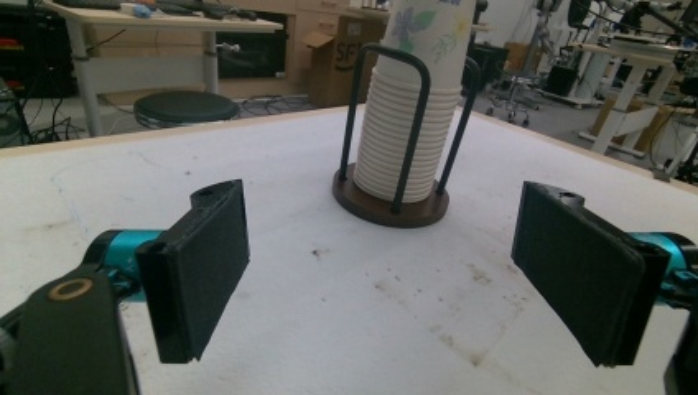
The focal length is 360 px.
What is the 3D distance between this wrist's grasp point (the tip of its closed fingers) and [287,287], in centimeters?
12.6

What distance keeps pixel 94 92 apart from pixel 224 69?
1.227 m

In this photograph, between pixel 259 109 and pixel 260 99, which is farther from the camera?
pixel 260 99

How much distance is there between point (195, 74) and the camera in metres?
1.979

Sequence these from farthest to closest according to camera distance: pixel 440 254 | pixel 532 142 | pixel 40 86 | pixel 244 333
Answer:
1. pixel 40 86
2. pixel 532 142
3. pixel 440 254
4. pixel 244 333

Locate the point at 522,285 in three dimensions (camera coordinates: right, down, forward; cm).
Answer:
(12.2, 6.2, 25.1)

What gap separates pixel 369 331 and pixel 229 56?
2.794 m

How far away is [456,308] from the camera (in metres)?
0.224

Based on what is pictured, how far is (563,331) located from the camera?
219mm

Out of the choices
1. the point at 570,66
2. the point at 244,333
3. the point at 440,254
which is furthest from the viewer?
the point at 570,66

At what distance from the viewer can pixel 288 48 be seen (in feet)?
9.342

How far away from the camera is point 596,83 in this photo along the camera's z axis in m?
4.264

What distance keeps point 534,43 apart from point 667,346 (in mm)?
4668

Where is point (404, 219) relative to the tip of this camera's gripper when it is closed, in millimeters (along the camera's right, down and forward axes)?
(35, 11, 177)

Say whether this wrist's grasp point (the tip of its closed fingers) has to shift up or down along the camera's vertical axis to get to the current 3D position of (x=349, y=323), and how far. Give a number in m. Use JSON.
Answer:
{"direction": "down", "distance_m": 0.064}

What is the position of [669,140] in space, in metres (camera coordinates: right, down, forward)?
(2.483, -0.442, 2.754)

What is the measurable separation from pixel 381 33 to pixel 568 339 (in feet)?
9.100

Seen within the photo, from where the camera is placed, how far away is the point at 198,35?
206.7 cm

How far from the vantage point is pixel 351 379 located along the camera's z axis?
0.172m

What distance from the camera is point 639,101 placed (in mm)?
3059

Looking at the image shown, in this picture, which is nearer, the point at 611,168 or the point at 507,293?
the point at 507,293

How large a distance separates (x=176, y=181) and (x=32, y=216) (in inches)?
3.88

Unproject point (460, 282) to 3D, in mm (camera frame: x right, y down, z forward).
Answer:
(76, 58, 246)

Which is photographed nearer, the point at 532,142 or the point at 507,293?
the point at 507,293

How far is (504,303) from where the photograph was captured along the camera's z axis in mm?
233

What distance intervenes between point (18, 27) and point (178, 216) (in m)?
2.599

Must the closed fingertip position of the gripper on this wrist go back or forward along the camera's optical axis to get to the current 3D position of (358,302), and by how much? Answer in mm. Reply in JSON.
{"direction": "forward", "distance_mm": 103}
